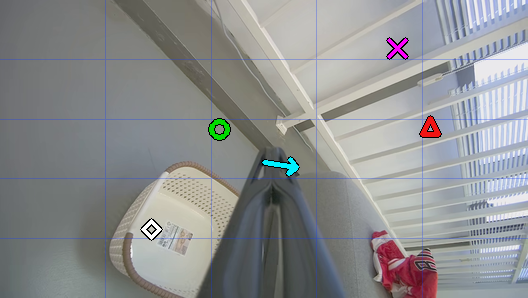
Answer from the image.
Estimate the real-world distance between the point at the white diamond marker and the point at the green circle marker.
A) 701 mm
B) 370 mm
B
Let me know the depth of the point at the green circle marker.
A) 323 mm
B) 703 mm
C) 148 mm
B
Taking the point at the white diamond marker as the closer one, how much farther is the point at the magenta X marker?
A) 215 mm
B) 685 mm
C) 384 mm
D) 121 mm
C
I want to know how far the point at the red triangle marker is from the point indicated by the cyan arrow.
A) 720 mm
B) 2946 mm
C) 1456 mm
A
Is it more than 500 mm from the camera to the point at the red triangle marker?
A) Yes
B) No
A
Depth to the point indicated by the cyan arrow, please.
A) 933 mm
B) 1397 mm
A
